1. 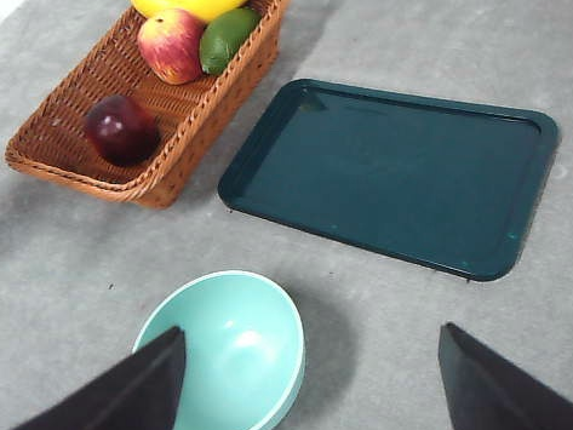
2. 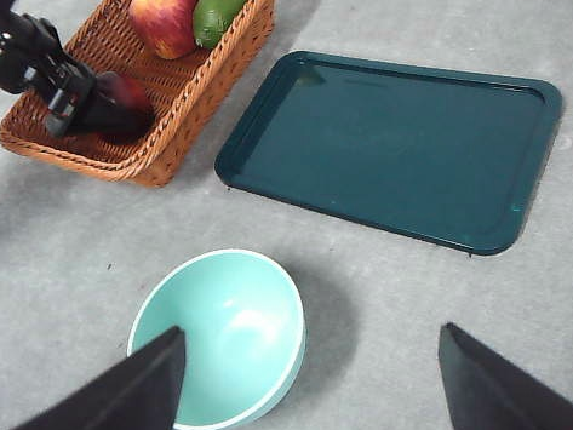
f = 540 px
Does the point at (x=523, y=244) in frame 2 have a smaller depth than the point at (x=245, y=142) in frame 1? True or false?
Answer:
True.
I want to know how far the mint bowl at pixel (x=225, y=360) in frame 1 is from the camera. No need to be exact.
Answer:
About 410 mm.
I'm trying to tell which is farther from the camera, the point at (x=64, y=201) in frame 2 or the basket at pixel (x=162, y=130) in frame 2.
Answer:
The point at (x=64, y=201) in frame 2.
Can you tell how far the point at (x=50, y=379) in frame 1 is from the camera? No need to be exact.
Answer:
About 449 mm.
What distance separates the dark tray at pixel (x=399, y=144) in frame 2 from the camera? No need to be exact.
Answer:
About 448 mm.
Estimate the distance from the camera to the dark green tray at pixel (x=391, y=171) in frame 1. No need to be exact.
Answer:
About 460 mm.
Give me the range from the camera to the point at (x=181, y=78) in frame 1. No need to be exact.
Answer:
About 578 mm.
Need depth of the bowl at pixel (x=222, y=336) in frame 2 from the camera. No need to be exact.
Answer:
About 411 mm.
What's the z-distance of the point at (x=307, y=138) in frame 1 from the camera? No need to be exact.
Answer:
About 512 mm.
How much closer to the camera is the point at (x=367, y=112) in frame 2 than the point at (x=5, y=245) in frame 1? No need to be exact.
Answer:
79 mm.
